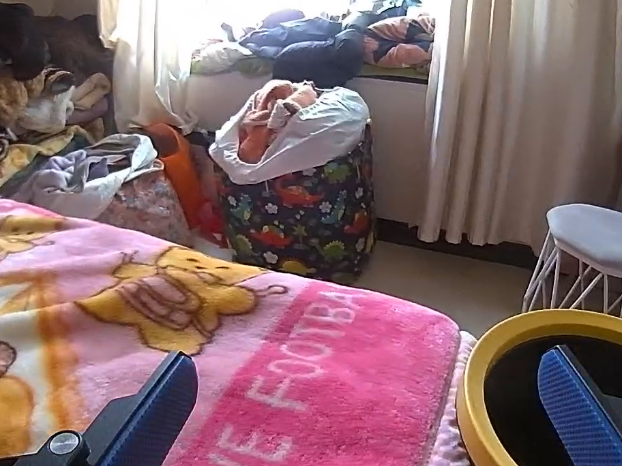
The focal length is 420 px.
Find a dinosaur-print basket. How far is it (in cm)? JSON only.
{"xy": [307, 223], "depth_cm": 126.4}
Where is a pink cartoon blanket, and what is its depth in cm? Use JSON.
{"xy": [315, 456], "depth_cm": 26.1}
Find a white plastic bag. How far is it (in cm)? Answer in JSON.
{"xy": [330, 127], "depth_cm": 117.3}
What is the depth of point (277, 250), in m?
1.331
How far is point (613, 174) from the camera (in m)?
1.286
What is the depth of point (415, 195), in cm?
154.5
